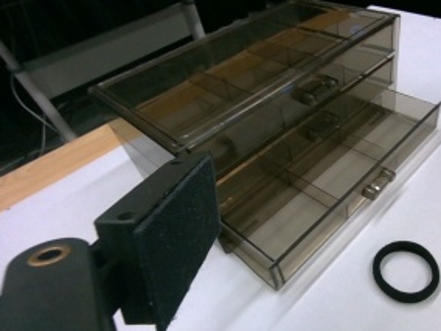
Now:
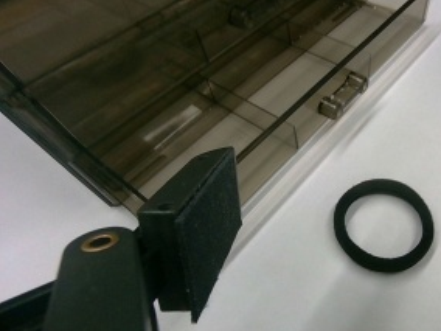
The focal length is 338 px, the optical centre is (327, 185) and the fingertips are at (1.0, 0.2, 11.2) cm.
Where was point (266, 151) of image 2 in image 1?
[329, 221]
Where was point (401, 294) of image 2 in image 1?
[418, 317]
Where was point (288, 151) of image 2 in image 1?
[340, 220]
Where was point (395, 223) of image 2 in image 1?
[414, 270]
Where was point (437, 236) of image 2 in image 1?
out of view
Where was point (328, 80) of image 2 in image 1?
[370, 173]
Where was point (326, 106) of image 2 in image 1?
[368, 191]
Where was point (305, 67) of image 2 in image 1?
[350, 160]
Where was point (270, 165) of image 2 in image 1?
[328, 230]
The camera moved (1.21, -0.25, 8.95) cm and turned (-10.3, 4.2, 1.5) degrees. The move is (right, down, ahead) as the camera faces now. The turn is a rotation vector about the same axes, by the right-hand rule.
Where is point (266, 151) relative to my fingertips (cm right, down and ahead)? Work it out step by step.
In image 1: (329, 221)
Lens distortion: small
Corrected for the turn = (329, 221) rotated by (10.3, -4.2, -1.5) degrees = (304, 160)
Shift in x = 304 − 266 = 38 px
Pixels from centre = 304 − 327 = -23 px
Depth = (focal length × move right − pixels from centre × move ahead) ÷ shift = (338 × 1.21 − (-23) × 8.95) ÷ 38 = (408.98 − (-205.85)) ÷ 38 = 614.83 ÷ 38 = 16.2 cm
Right of the camera = (x − centre x) × depth ÷ focal length = (266 − 327) × 16.2 ÷ 338 = -2.9 cm
Down from the camera = (y − centre y) × depth ÷ focal length = (151 − 185) × 16.2 ÷ 338 = -1.6 cm
Offset = (right, down, depth) − fingertips = (-2.9, -1.6, 16.2) − (1.0, 0.2, 11.2) = (-3.9, -1.8, 5.0) cm
Would closing now pinch that exact spot? no
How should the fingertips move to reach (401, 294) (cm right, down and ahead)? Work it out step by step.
In image 1: (418, 317)
Lens distortion: small
Corrected for the turn = (418, 317) rotated by (10.3, -4.2, -1.5) degrees = (390, 247)
Shift in y = 247 − 294 = -47 px
Pixels from centre = 247 − 185 = 62 px
Depth = (focal length × move down − pixels from centre × move ahead) ÷ shift = (338 × (-0.25) − 62 × 8.95) ÷ (-47) = (-84.5 − 554.9) ÷ (-47) = -639.4 ÷ (-47) = 13.6 cm
Right of the camera = (x − centre x) × depth ÷ focal length = (401 − 327) × 13.6 ÷ 338 = 3.0 cm
Down from the camera = (y − centre y) × depth ÷ focal length = (294 − 185) × 13.6 ÷ 338 = 4.4 cm
Offset = (right, down, depth) − fingertips = (3.0, 4.4, 13.6) − (1.0, 0.2, 11.2) = (2.0, 4.2, 2.4) cm
Would closing now pinch that exact spot? no
